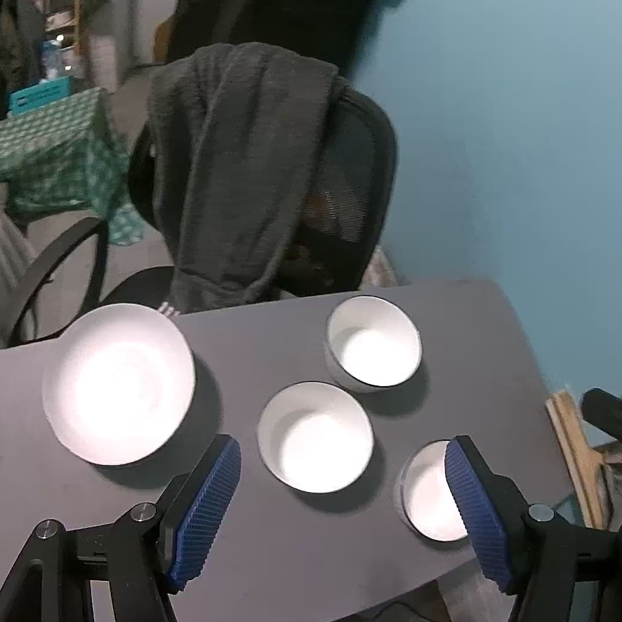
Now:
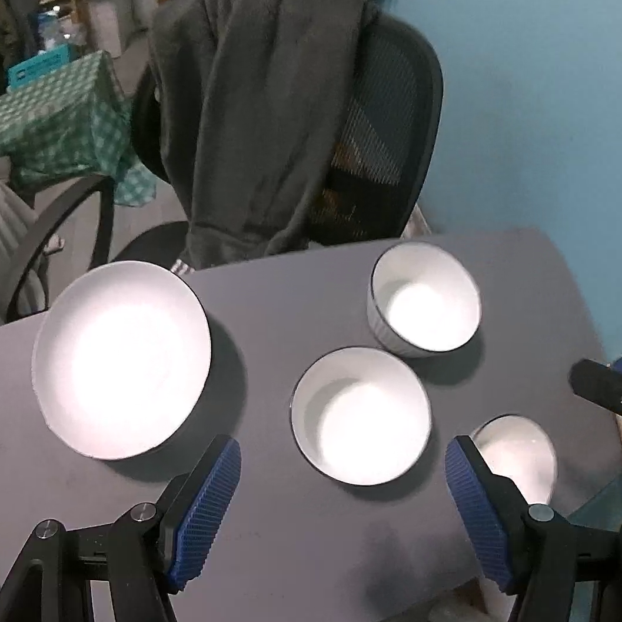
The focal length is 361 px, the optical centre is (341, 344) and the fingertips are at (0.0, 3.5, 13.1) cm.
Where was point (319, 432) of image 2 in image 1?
[281, 452]
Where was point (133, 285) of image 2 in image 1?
[131, 325]
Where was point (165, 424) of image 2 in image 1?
[153, 439]
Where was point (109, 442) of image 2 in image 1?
[107, 451]
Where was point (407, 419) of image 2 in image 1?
[353, 443]
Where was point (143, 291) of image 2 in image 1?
[140, 331]
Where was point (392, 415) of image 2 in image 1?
[341, 439]
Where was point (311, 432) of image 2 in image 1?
[274, 451]
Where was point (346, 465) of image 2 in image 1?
[304, 480]
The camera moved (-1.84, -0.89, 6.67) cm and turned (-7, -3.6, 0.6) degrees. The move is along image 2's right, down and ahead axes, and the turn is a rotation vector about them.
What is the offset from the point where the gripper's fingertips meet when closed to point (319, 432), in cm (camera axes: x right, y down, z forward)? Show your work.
In image 1: (281, 452)
Lens distortion: too large to triangulate
Depth by eye ~ 30.0 cm
Right of the camera ~ -1.9 cm
Down from the camera ~ 7.5 cm
From the fingertips = (right, down, depth) - fingertips = (-1.9, 7.5, 30.0) - (0.0, 3.5, 13.1) = (-1.9, 4.0, 16.9) cm
Would the fingertips close on that exact spot? no
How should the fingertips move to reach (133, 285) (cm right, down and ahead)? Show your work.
In image 1: (131, 325)
Lens distortion: too large to triangulate
Depth by eye ~ 28.4 cm
Right of the camera ~ -18.8 cm
Down from the camera ~ -5.4 cm
From the fingertips = (right, down, depth) - fingertips = (-18.8, -5.4, 28.4) - (0.0, 3.5, 13.1) = (-18.8, -8.9, 15.3) cm
Would the fingertips close on that exact spot? no
